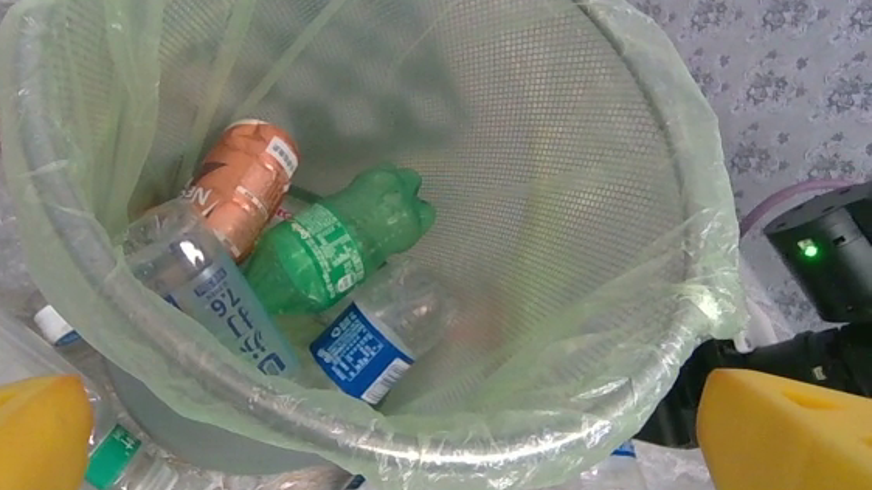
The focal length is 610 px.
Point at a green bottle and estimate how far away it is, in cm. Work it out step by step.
Location: (318, 255)
Opposite edges: (317, 201), (364, 277)
Apparent size = sqrt((364 - 317)**2 + (277 - 201)**2) = 89 px
Real size ~ 5.6 cm
Distance = focal length * real size / apparent size = 610 * 5.6 / 89 = 38.4 cm
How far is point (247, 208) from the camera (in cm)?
37.0
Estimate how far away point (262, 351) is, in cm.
29.9
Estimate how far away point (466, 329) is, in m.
0.38
